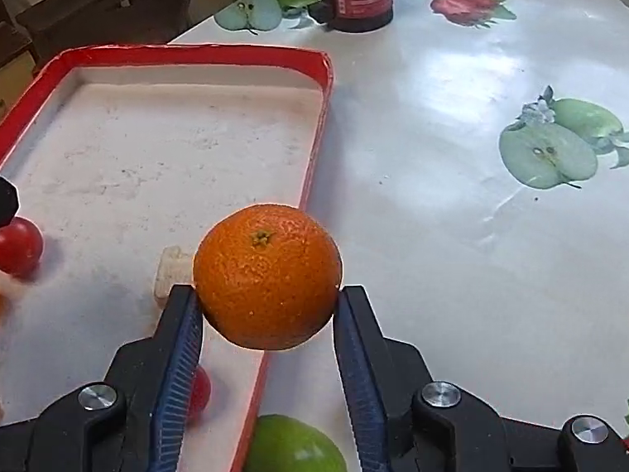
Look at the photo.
Operator: If the robot kept only the left half of the image, would the red tomato at (13, 247) still be visible?
A) no
B) yes
Robot: B) yes
Operator: To bring the camera into contact with one of the orange at (266, 272) or the red tomato at (13, 247), which needs less travel?
A) the orange
B) the red tomato
Robot: A) the orange
Operator: Which way would a fan aimed from the orange at (266, 272) at the red tomato at (13, 247) push the air, right or left as seen by the camera?
A) right
B) left
Robot: B) left
Operator: If this scene were split into depth-ordered layers for compositing, would the layer for the orange at (266, 272) sit below the layer for the red tomato at (13, 247)?
A) no
B) yes
Robot: A) no
Operator: Should the camera swing right or left to bring the red-rimmed white tray at (128, 149) toward the centre of the view?
A) right
B) left
Robot: B) left
